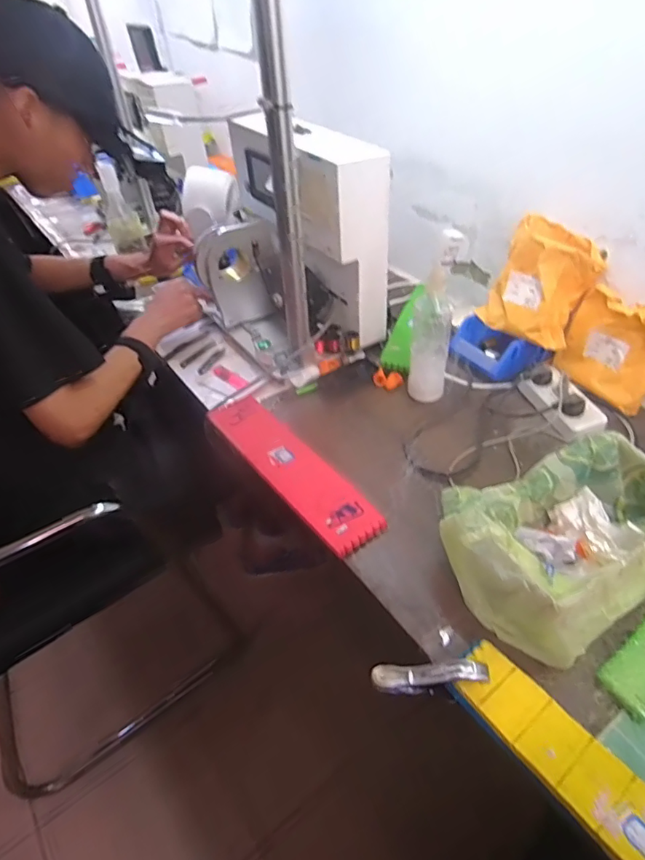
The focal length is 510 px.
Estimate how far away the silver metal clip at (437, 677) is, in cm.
51.9
